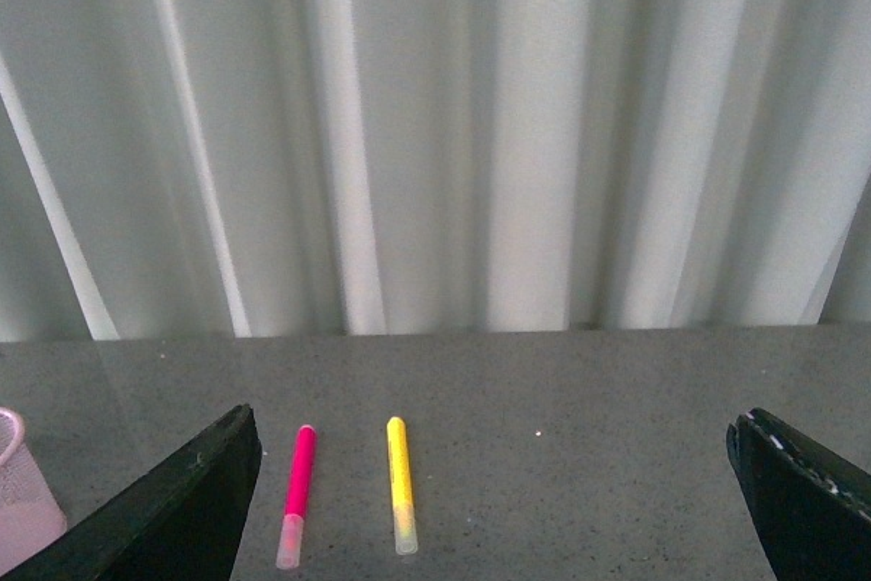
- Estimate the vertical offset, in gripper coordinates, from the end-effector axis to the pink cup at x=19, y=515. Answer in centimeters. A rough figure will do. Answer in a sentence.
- The up/down move of the end effector in its own frame that lines it up with the pink cup at x=19, y=515 is 25 cm down.
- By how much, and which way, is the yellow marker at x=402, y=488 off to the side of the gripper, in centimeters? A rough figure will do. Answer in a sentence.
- The lateral shift required before the jaws line up with the yellow marker at x=402, y=488 is 4 cm left.
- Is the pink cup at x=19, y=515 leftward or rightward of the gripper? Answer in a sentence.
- From the hand's current position, the pink cup at x=19, y=515 is to the left.
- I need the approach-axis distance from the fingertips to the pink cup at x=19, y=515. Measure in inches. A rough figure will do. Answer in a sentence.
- Only counting the approach direction, the pink cup at x=19, y=515 is forward of the fingertip plane by 7 in.
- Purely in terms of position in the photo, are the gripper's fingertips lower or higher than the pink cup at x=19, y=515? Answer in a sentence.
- In the photo, the gripper's fingertips appear higher than the pink cup at x=19, y=515.
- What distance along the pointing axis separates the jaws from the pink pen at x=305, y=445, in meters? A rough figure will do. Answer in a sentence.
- The gripper's remaining advance to be level with the pink pen at x=305, y=445 is 0.28 m.
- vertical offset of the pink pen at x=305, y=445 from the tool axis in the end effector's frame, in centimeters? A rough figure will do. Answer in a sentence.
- For the arm to point straight at the pink pen at x=305, y=445, its up/down shift in gripper coordinates is 29 cm down.
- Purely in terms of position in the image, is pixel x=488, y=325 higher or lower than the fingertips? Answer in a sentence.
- Pixel x=488, y=325 is higher in the image.
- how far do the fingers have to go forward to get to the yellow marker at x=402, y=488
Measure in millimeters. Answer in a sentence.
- For the fingertips to be even with the yellow marker at x=402, y=488, the arm must advance 239 mm.
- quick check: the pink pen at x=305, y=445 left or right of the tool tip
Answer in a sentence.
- With respect to the fingers, the pink pen at x=305, y=445 is located on the left.
